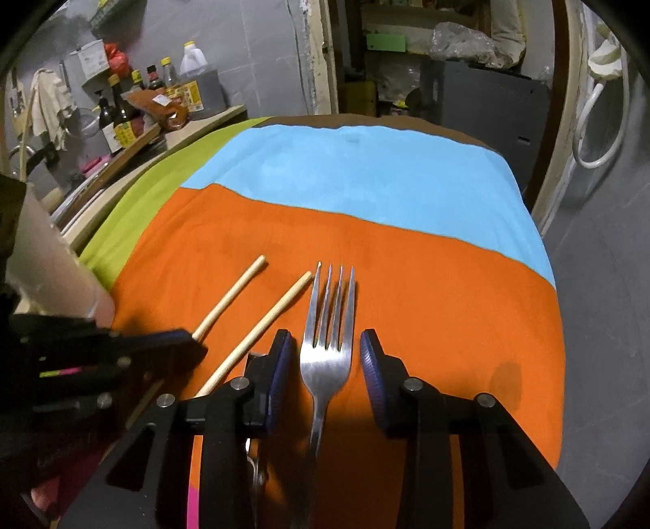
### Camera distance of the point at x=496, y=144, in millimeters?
It's roughly 736 mm from the lens.

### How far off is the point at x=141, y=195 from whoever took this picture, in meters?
It's about 0.243 m away.

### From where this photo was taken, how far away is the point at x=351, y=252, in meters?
It's about 0.155 m away.

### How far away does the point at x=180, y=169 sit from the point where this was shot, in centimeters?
Maybe 26.8 cm.

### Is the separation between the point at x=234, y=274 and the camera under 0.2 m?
yes

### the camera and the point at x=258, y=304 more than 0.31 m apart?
no

